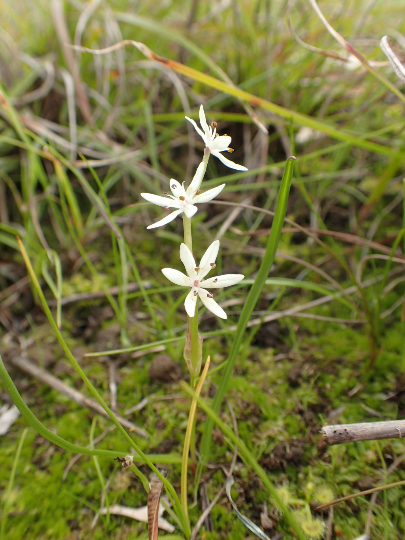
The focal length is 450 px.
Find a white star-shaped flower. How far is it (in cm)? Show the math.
Pixel: (182, 198)
Endpoints: (147, 227), (224, 184)
Apparent size = √((224 − 147)² + (227 − 184)²) = 88 px
Physical size ≈ 2.2 cm
Depth = focal length × physical size ÷ apparent size = 450 × 2.2 ÷ 88 = 11.3 cm
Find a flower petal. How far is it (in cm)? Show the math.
Pixel: (222, 281)
Endpoints: (201, 285), (244, 276)
Apparent size = √((244 − 201)² + (285 − 276)²) = 44 px
Physical size ≈ 1.1 cm
Depth = focal length × physical size ÷ apparent size = 450 × 1.1 ÷ 44 = 11.3 cm
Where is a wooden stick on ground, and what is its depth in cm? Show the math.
Pixel: (70, 392)
Endpoints: (10, 359), (148, 437)
Apparent size = √((148 − 10)² + (437 − 359)²) = 159 px
Physical size ≈ 6.0 cm
Depth = focal length × physical size ÷ apparent size = 450 × 6.0 ÷ 159 = 17.0 cm
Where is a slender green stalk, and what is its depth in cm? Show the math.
Pixel: (251, 302)
Endpoints: (202, 461), (292, 157)
Apparent size = √((292 − 202)² + (461 − 157)²) = 317 px
Physical size ≈ 9.0 cm
Depth = focal length × physical size ÷ apparent size = 450 × 9.0 ÷ 317 = 12.8 cm
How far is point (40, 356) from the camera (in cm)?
18.1
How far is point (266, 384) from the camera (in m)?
0.165
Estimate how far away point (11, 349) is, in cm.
18.5
